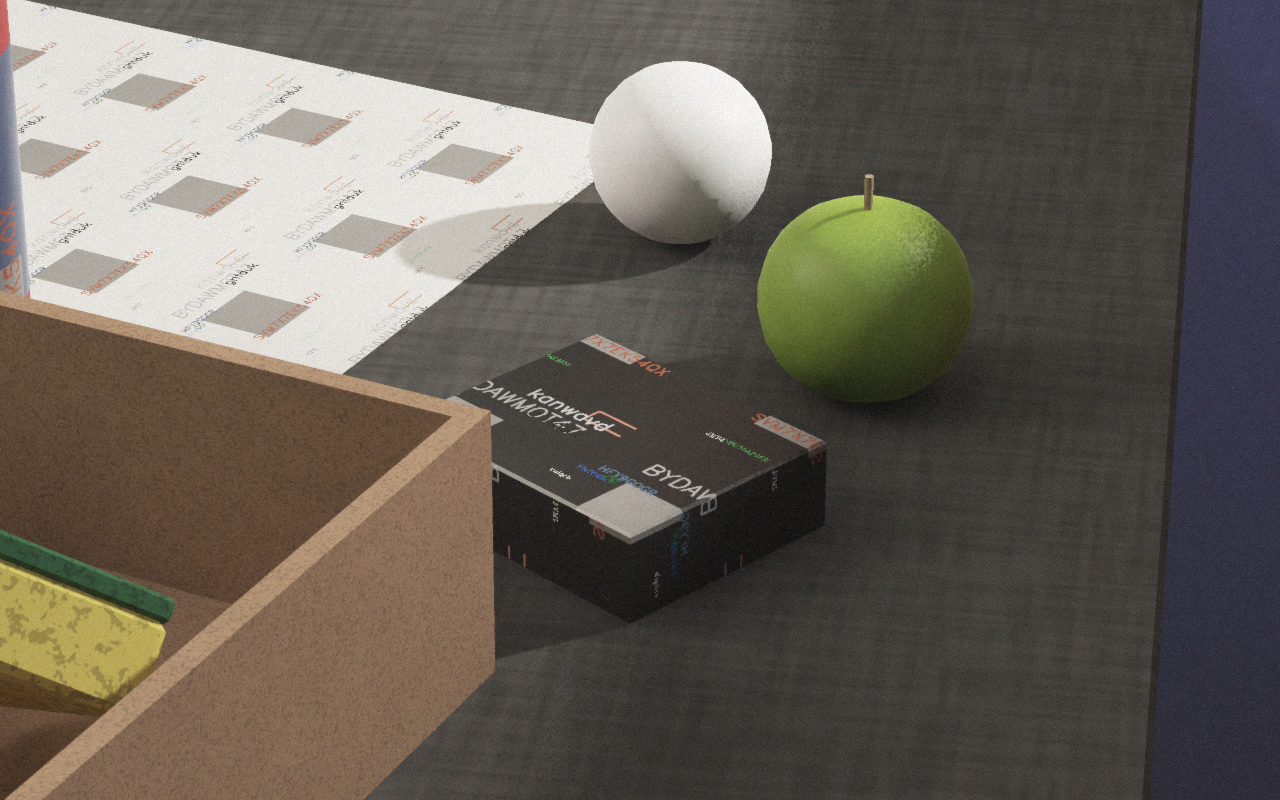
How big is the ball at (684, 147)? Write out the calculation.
True size: about 5.6 cm
Opposite edges: (616, 216), (744, 88)
Size in the image = sqrt((744 - 616)^2 + (216 - 88)^2) = 181 px
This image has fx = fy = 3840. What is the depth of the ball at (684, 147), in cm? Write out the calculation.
Distance = focal length * true size / size in the image = 3840 * 5.6 / 181 = 118.8 cm
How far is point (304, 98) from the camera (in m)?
1.30
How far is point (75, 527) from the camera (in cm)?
101.7
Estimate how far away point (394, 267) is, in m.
1.19
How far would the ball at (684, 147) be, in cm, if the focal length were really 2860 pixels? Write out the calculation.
Distance = focal length * true size / size in the image = 2860 * 5.6 / 181 = 88.5 cm
